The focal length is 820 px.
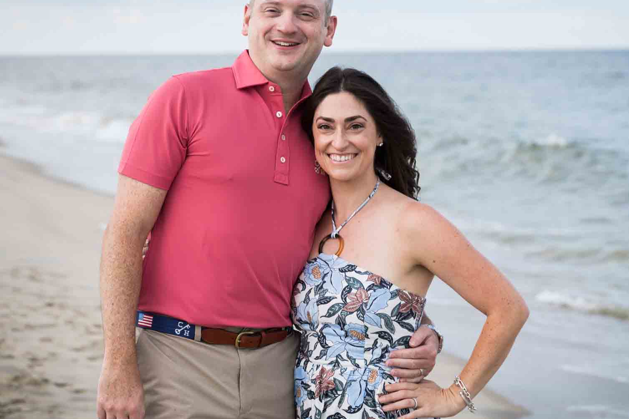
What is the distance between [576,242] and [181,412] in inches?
365

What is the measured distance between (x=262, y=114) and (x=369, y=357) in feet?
3.10

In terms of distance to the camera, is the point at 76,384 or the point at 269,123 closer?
the point at 269,123

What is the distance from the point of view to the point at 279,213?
289cm

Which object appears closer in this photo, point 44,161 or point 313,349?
point 313,349

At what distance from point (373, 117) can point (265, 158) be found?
0.49 meters

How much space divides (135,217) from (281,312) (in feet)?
2.04

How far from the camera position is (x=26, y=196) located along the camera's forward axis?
11.6 m

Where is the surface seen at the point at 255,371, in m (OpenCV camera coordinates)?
(-0.21, 0.56, 2.85)

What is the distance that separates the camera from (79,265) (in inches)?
323

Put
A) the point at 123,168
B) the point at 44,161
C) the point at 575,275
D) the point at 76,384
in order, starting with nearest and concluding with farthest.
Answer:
the point at 123,168
the point at 76,384
the point at 575,275
the point at 44,161

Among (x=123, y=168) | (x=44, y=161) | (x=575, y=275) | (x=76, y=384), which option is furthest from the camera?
(x=44, y=161)

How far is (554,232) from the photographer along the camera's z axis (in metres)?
11.7

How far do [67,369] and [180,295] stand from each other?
3081 mm

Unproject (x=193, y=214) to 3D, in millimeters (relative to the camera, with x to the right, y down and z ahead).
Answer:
(-413, 17, 2794)

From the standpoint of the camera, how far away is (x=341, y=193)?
3.14 m

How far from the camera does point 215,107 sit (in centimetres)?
283

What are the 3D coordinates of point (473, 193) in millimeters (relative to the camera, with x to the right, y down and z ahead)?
(2947, -304, 15224)

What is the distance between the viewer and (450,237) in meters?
2.89

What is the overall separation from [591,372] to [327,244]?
3.94 meters

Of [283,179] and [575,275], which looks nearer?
[283,179]

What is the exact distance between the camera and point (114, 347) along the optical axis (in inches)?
106

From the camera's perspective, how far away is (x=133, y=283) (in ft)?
8.96
